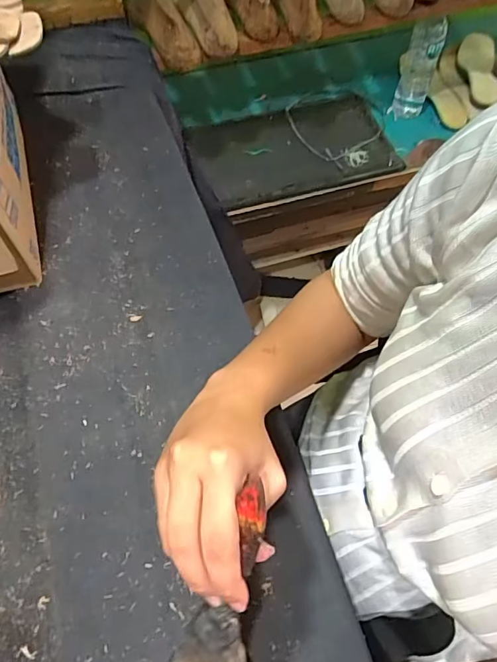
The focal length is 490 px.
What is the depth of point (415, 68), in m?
0.974
